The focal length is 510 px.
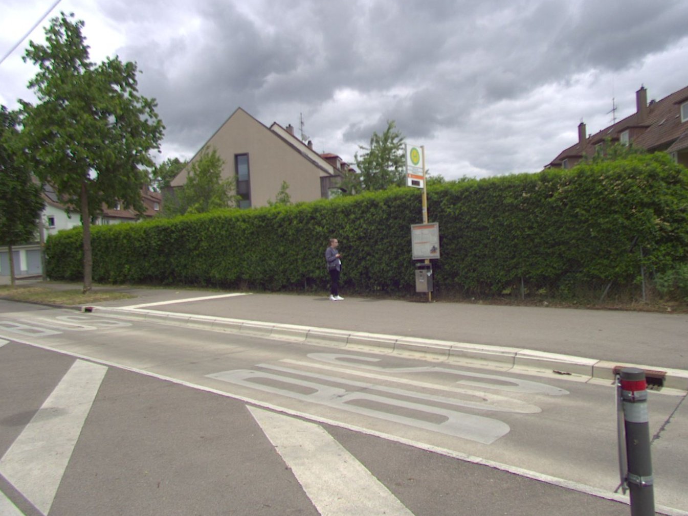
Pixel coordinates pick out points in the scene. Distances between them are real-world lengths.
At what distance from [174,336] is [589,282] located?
28.8 feet

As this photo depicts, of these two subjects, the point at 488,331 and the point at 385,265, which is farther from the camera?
the point at 385,265

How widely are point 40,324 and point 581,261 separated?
12.8 metres

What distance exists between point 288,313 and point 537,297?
19.3 ft

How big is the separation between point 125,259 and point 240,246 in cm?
919

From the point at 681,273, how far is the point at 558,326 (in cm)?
377

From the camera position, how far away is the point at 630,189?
1027 centimetres

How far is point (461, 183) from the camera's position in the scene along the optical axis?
13.4 m

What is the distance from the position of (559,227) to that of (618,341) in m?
4.42

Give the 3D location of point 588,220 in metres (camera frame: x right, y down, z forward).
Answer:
(5.20, -0.77, 10.73)

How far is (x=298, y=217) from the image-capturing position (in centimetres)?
1659

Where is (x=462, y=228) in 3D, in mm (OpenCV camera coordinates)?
(2959, -721, 12694)

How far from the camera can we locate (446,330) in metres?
8.86

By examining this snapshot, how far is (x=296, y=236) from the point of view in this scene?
1671cm

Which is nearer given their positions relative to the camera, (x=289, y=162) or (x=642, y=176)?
(x=642, y=176)

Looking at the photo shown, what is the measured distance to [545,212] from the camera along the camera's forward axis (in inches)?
448

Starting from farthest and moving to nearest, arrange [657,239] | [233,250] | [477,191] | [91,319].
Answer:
[233,250] > [91,319] > [477,191] > [657,239]

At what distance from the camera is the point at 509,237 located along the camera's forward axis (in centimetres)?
1188

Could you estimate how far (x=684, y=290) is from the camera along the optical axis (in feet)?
33.0

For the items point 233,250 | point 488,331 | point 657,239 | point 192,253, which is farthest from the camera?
point 192,253

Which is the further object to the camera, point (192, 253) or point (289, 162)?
point (289, 162)

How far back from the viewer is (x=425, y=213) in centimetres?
1309

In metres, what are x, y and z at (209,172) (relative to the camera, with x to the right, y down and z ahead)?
(-7.63, -4.72, 29.28)
